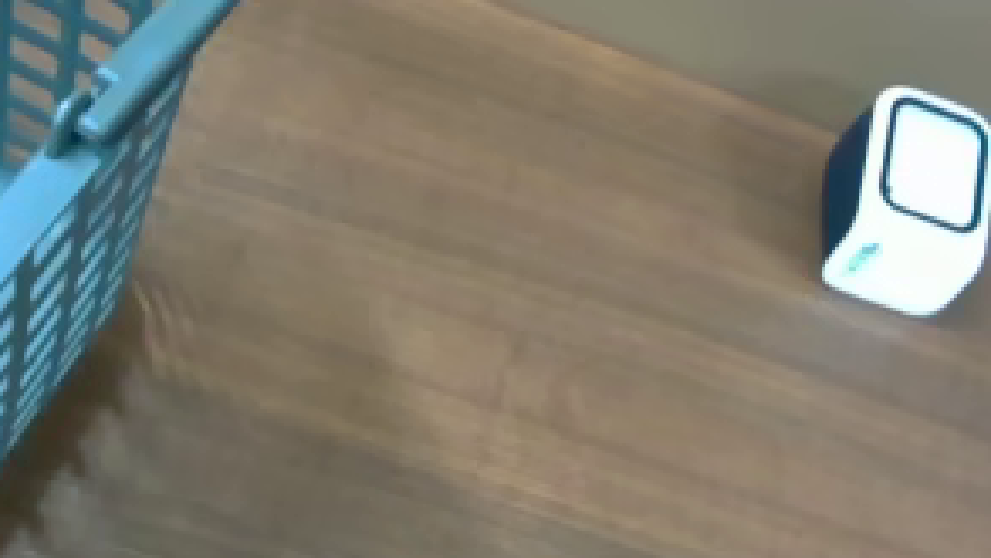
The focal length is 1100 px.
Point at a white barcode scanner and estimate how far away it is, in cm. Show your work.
Position in the image: (904, 201)
Endpoints: (894, 308), (919, 93)
Size in the image = sqrt((919 - 894)^2 + (308 - 93)^2) = 216 px
Real size: about 14.2 cm
Distance = focal length * real size / size in the image = 1100 * 14.2 / 216 = 72.3 cm
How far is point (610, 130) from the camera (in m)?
0.763
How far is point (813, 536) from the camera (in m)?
0.618
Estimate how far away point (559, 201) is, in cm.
71.5
